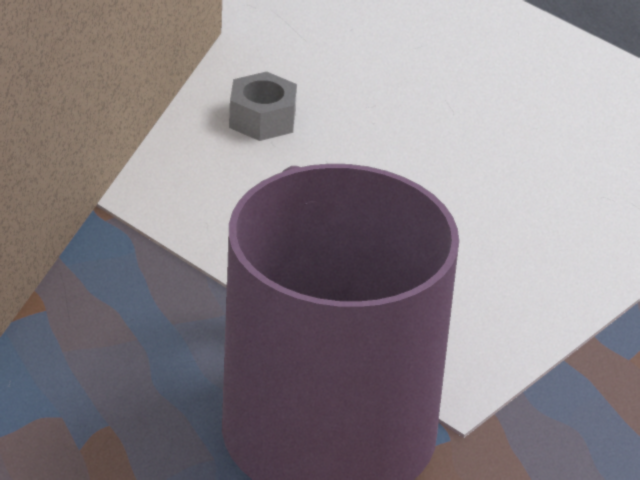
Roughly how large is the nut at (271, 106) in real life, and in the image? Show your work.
Real span ≈ 3.2 cm
Edges: (230, 104), (295, 108)
Span in the image = √((295 - 230)² + (108 - 104)²) = 65 px
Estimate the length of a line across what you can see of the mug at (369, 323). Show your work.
Real span ≈ 8.8 cm
Edges: (226, 319), (449, 326)
Span in the image = √((449 - 226)² + (326 - 319)²) = 223 px
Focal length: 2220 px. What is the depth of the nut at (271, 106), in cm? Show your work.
Distance from the camera = focal length · real span / span in the image = 2220 · 3.2 / 65 = 109.3 cm
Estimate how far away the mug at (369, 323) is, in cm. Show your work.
Distance from the camera = focal length · real span / span in the image = 2220 · 8.8 / 223 = 87.6 cm
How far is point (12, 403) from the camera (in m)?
0.94
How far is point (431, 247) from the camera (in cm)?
90.0
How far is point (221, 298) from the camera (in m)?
1.00
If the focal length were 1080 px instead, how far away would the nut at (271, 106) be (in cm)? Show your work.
Distance from the camera = focal length · real span / span in the image = 1080 · 3.2 / 65 = 53.2 cm
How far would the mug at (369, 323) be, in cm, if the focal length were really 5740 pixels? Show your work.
Distance from the camera = focal length · real span / span in the image = 5740 · 8.8 / 223 = 226.5 cm
